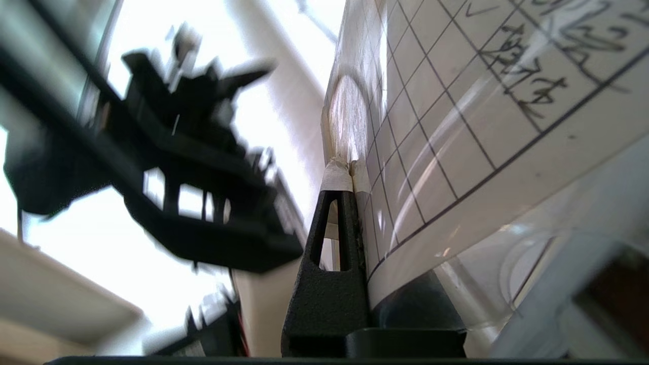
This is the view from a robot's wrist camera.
Q1. How far is the surface at (273, 227) from where the picture was taken?
a: 17.8 inches b: 5.8 inches c: 10.2 inches d: 3.3 inches
A1. c: 10.2 inches

Q2. Along the viewing direction, how far away is the surface at (231, 230)?
a: 8.8 inches b: 16.2 inches
A2. a: 8.8 inches

Q3. How far is it from the surface at (231, 230) over to the surface at (273, 227)?
a: 3.1 inches b: 1.6 inches
A3. b: 1.6 inches

Q4. How far is the surface at (272, 261) from where the picture was taken?
a: 9.9 inches b: 4.8 inches c: 2.3 inches d: 1.1 inches
A4. a: 9.9 inches

